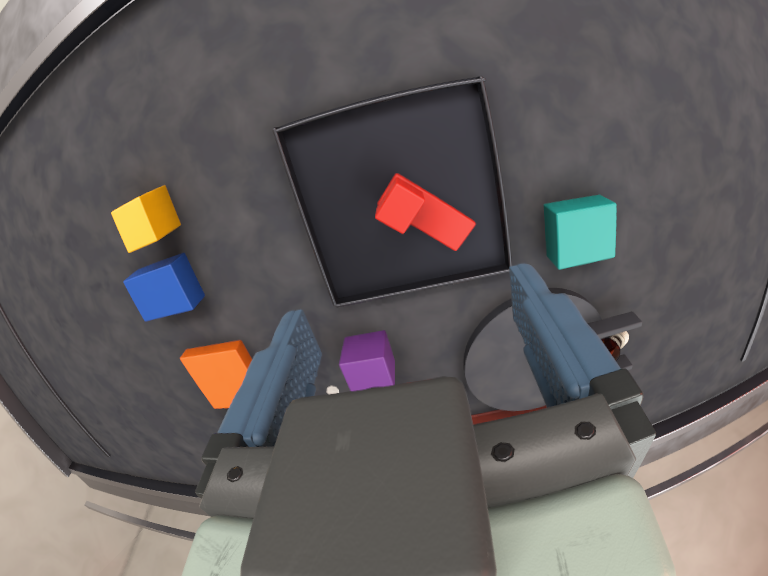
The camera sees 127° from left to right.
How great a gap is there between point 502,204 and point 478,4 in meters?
0.192

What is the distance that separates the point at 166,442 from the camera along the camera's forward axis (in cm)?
55.9

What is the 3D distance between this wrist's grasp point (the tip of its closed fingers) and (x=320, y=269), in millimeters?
201

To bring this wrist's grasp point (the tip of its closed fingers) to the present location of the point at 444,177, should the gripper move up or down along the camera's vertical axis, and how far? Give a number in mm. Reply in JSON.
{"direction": "up", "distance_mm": 114}

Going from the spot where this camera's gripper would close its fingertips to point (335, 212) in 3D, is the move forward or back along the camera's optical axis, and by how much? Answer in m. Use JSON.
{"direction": "forward", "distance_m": 0.169}

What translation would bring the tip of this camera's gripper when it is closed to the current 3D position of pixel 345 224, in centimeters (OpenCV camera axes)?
(-4.9, -7.4, 17.5)

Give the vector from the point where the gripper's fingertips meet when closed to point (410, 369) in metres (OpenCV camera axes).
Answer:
(0.021, 0.090, 0.267)

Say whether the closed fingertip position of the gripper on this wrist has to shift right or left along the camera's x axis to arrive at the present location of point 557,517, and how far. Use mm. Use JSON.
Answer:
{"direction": "right", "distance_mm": 17}

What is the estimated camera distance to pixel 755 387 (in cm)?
42.3

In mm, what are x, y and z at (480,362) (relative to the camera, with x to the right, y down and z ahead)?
(115, 89, 397)

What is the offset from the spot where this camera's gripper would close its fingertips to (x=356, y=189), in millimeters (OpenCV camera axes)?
(-37, -104, 158)

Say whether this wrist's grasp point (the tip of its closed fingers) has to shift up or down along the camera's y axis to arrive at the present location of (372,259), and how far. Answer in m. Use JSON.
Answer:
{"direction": "up", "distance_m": 0.041}

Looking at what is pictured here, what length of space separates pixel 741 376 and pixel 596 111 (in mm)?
700

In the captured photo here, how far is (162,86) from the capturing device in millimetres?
264

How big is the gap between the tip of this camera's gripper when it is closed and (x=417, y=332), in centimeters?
24.4

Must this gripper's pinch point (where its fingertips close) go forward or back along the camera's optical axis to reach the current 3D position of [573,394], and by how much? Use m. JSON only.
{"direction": "back", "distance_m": 0.077}

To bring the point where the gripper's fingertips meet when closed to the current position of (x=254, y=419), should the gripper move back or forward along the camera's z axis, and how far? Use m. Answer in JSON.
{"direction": "back", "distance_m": 0.058}

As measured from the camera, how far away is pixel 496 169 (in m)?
0.288

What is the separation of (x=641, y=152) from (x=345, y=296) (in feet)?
1.195

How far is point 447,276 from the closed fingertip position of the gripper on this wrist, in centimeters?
20.5
